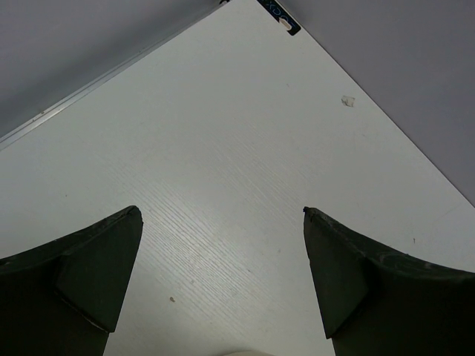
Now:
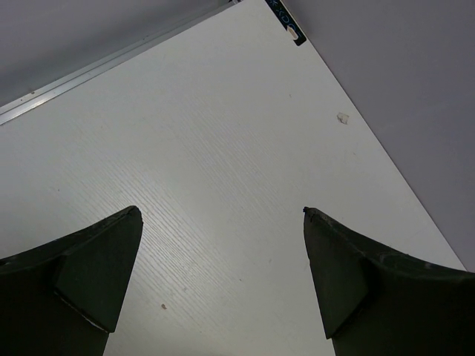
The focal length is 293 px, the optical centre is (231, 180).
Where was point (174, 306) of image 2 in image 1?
[182, 299]
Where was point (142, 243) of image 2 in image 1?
[147, 240]
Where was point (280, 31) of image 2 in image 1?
[273, 24]
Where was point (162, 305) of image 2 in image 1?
[171, 298]
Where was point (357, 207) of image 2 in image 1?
[373, 190]
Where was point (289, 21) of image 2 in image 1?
[281, 13]
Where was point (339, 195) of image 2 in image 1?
[351, 179]
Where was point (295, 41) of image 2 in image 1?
[289, 31]
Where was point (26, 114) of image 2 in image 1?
[34, 130]
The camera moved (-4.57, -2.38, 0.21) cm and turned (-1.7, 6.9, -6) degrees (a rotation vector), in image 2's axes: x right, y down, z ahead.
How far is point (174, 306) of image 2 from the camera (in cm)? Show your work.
Match in image 1: (182, 299)
Lens distortion: small
With the camera's turn undone = (182, 299) rotated by (1.7, -6.9, 6) degrees = (134, 285)
Disparity in x = 134 − 174 = -40 px
Pixels from centre = 134 − 231 = -97 px
Depth = (focal length × move right − pixels from centre × move ahead) / disparity = (293 × (-4.57) − (-97) × 0.21) / (-40) = (-1339.01 − (-20.37)) / (-40) = -1318.64 / (-40) = 33.0 cm
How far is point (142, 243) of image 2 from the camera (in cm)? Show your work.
Match in image 1: (147, 240)
Lens distortion: small
With the camera's turn undone = (147, 240) rotated by (1.7, -6.9, 6) degrees = (102, 222)
Disparity in x = 102 − 142 = -40 px
Pixels from centre = 102 − 231 = -129 px
Depth = (focal length × move right − pixels from centre × move ahead) / disparity = (293 × (-4.57) − (-129) × 0.21) / (-40) = (-1339.01 − (-27.09)) / (-40) = -1311.92 / (-40) = 32.8 cm
